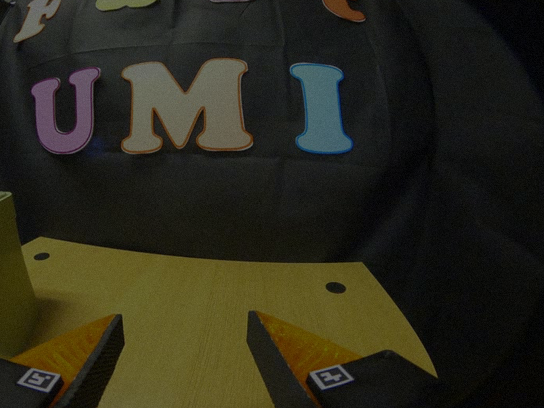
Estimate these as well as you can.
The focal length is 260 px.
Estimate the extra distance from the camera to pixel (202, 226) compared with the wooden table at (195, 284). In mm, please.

138 millimeters

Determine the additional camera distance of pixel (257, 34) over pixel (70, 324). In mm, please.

297 millimeters

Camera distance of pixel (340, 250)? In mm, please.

748 millimeters

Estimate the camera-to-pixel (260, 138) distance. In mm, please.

631 millimeters

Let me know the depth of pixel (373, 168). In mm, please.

695 millimeters

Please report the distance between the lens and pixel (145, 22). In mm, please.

505 millimeters

